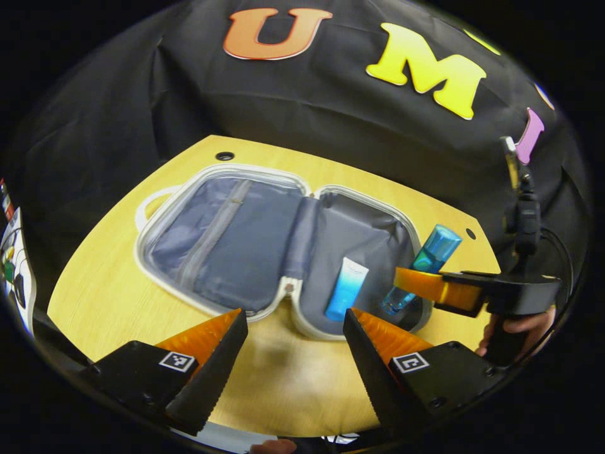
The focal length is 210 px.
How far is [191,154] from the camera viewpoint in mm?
455

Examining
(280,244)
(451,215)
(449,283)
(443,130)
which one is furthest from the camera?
(451,215)

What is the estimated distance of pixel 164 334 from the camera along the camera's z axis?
17.5cm

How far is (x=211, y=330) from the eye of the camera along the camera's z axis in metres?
0.099

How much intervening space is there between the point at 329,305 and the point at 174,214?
26.8cm

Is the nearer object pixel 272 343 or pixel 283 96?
pixel 272 343

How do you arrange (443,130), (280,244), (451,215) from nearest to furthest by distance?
1. (280,244)
2. (443,130)
3. (451,215)

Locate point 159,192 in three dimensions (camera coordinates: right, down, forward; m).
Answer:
(-0.254, -0.070, 0.286)

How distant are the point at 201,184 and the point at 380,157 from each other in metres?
0.511

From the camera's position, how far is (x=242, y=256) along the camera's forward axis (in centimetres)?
24.6

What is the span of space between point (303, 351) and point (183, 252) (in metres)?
0.212

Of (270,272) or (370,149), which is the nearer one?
(270,272)

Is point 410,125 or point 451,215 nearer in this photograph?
point 410,125

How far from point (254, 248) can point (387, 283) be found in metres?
0.231

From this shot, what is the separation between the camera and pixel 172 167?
1.310 ft

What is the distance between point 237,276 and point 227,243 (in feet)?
0.189

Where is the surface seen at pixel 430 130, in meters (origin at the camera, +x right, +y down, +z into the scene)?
(0.379, -0.326, 0.436)

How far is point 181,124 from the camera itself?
511 millimetres

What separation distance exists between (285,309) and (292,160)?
45.5 centimetres

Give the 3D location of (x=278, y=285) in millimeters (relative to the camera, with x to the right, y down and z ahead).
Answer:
(-27, 75, 214)

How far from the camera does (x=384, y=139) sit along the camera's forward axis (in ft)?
1.650

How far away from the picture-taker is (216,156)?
47.5 cm

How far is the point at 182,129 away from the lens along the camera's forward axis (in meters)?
0.527
